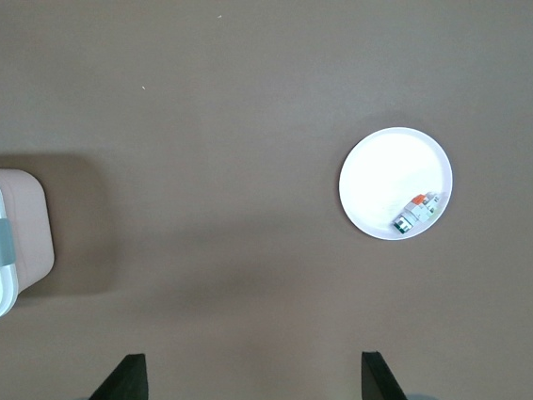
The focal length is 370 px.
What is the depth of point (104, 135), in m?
0.61
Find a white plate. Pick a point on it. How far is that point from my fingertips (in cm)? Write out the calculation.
Where the fingertips would meet: at (254, 359), depth ≈ 16.4 cm
White plate: at (398, 164), depth ≈ 60.4 cm
Forward = object depth - fingertip depth = 60.4 - 16.4 = 44.0 cm
Right of the fingertips ≈ 21.1 cm
Down from the fingertips ≈ -16.5 cm
Straight-line distance = sqrt(forward^2 + right^2 + down^2) = sqrt(44.0^2 + 21.1^2 + (-16.5)^2) = 51.5 cm
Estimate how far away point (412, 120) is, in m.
0.59
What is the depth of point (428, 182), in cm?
60.7
